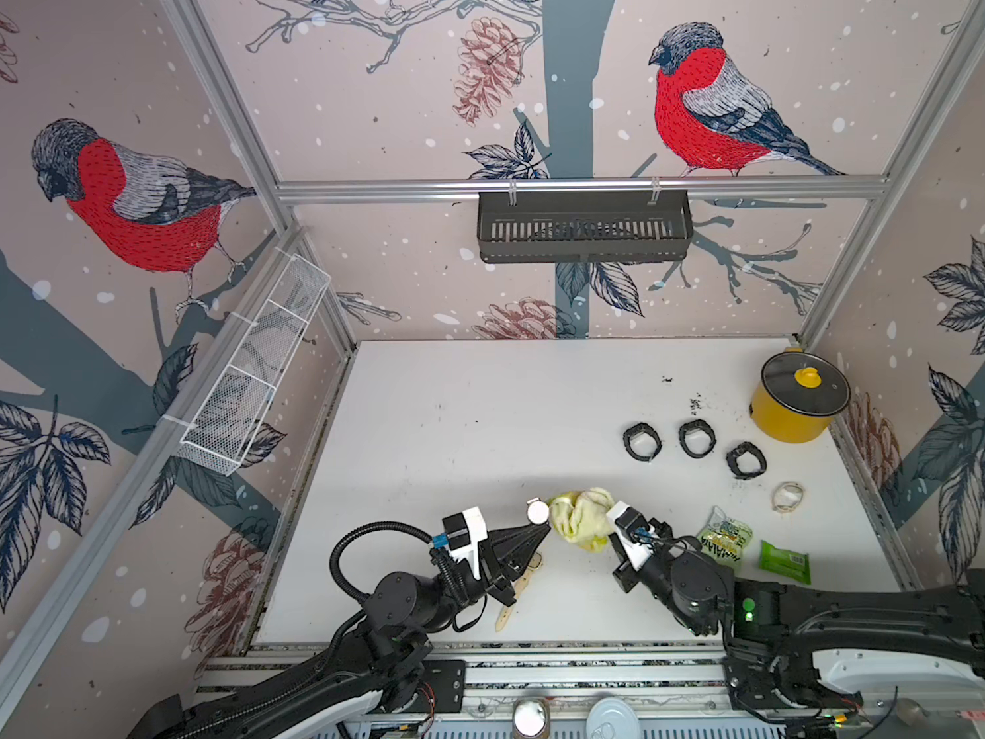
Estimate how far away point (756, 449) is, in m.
0.997
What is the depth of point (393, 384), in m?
1.160
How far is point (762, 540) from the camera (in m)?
0.898
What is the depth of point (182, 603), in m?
0.733
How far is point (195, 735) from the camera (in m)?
0.462
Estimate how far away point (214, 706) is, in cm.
48.6
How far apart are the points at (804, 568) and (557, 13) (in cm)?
102.2
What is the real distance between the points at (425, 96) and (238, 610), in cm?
96.3
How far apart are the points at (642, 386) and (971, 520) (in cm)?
63.1
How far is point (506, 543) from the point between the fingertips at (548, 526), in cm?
6.2
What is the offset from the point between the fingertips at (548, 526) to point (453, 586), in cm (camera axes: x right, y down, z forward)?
-12.1, 6.5, -3.6
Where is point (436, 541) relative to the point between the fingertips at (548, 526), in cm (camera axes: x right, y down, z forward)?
-13.1, -0.8, -8.3
